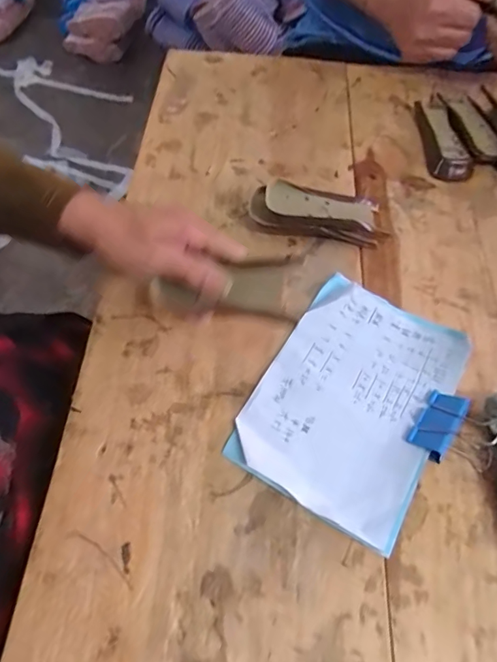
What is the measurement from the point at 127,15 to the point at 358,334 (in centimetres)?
177.4

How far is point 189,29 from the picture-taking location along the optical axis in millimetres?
1442

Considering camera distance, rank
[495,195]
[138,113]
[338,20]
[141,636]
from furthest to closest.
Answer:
1. [138,113]
2. [338,20]
3. [495,195]
4. [141,636]

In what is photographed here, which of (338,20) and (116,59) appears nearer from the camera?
(338,20)

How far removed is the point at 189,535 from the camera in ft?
1.022

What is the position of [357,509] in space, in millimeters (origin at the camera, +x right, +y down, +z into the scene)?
(74, 122, 315)

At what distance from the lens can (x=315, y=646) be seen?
289 millimetres

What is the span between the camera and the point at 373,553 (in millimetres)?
313

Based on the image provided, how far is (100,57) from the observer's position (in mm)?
1580

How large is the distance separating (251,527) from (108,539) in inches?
3.83

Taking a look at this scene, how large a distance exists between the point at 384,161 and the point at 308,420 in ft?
1.025

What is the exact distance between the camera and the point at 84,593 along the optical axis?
292 millimetres

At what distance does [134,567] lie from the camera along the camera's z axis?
0.985ft

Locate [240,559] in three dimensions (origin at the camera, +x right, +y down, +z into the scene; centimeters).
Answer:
(-0.6, 15.2, 30.7)

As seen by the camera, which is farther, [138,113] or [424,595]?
[138,113]

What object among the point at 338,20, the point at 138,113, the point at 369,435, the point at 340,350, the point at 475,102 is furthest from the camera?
the point at 138,113

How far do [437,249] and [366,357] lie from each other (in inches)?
5.51

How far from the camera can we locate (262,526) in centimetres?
31.7

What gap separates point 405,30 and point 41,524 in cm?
60.4

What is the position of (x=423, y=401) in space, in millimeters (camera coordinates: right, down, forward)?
(139, 55, 365)

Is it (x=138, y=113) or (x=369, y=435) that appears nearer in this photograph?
(x=369, y=435)

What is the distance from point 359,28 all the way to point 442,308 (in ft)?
1.673

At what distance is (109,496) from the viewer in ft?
1.042
